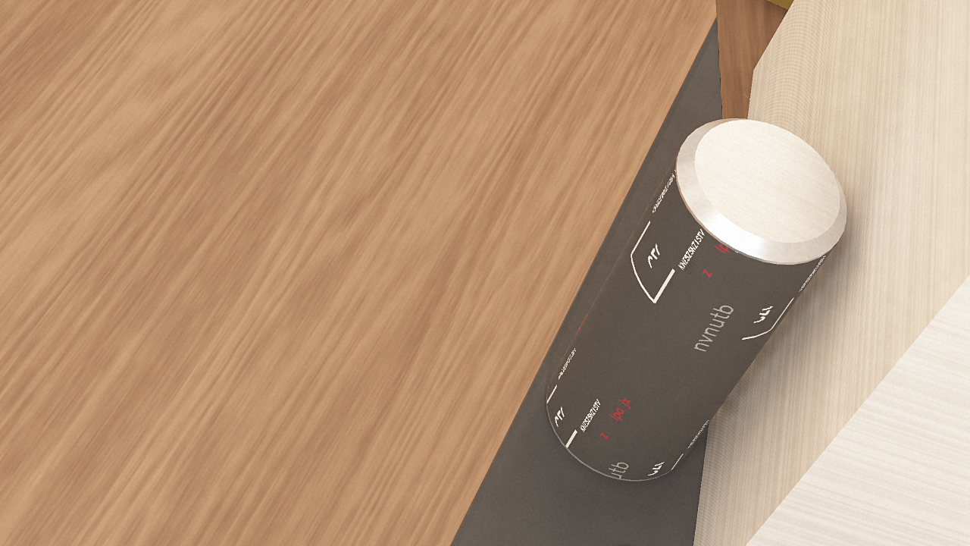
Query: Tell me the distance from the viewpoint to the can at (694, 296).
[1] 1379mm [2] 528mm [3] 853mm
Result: [2]
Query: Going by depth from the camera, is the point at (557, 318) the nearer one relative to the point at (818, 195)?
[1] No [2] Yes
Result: [1]
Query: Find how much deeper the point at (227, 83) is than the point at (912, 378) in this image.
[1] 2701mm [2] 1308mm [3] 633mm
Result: [2]
